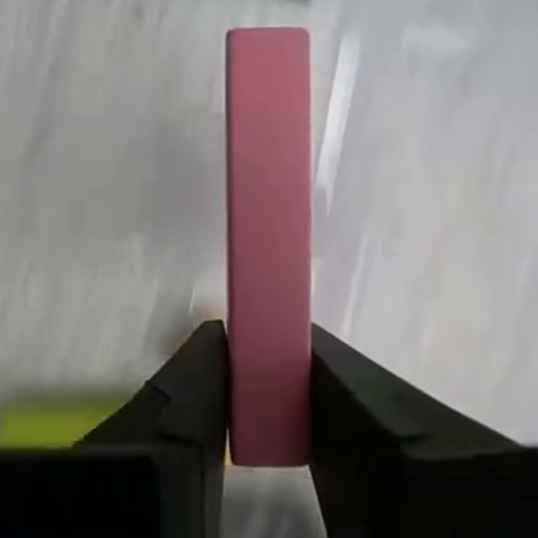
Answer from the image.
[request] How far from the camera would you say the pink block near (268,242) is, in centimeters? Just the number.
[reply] 8.3
